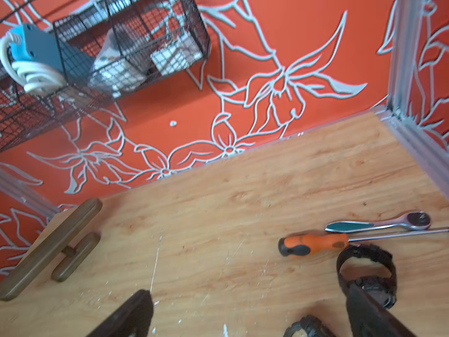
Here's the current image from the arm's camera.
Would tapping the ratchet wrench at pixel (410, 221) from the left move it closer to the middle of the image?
no
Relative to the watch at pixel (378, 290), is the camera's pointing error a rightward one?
no
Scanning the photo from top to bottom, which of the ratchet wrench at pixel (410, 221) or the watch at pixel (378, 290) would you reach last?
the watch
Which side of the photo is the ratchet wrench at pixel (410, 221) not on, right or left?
left
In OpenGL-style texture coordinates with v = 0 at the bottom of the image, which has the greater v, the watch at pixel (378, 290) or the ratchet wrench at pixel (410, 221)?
the ratchet wrench
